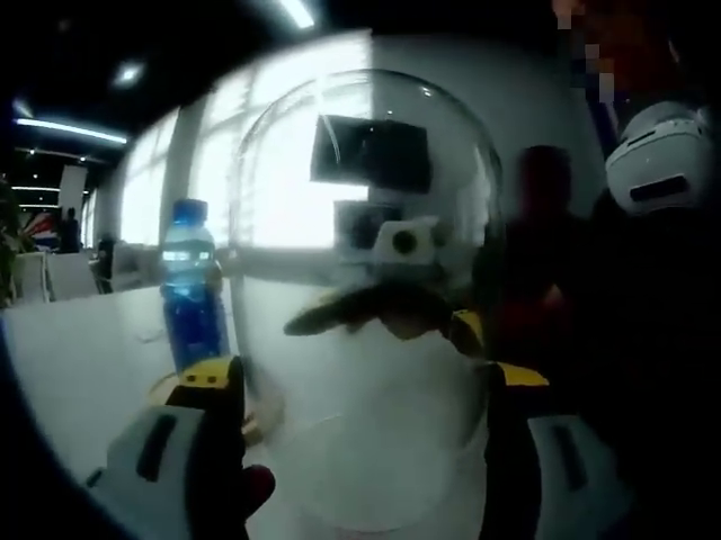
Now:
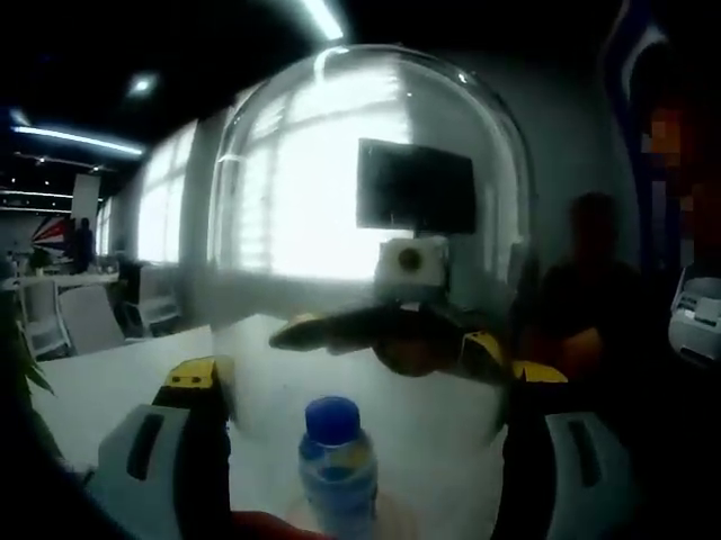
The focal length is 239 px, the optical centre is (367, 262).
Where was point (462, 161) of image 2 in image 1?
[416, 130]
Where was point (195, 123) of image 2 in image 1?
[177, 110]
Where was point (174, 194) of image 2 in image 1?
[155, 180]
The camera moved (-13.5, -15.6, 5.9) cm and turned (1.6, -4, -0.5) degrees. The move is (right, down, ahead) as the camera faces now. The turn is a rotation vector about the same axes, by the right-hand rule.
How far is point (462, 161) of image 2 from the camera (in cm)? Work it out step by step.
Same point in image 1: (416, 130)
Lens distortion: too large to triangulate
Depth ≈ 108.9 cm
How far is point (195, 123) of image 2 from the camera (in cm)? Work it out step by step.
Same point in image 1: (177, 110)
Lens distortion: too large to triangulate
Depth ≈ 198.4 cm
